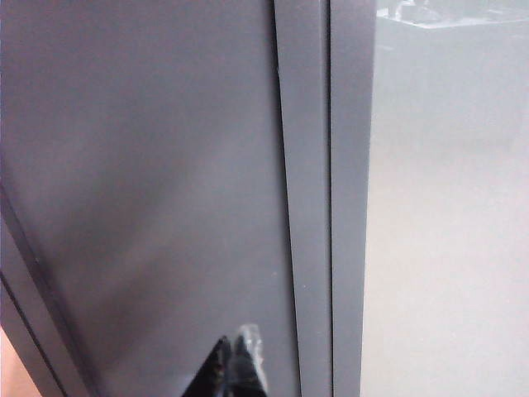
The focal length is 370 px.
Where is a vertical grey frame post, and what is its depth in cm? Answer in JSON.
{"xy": [322, 189], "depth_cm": 25.0}
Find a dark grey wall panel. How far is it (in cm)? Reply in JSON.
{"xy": [149, 183], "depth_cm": 26.6}
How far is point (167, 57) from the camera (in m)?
0.227
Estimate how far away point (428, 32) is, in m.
0.227
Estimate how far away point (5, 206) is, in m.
0.277
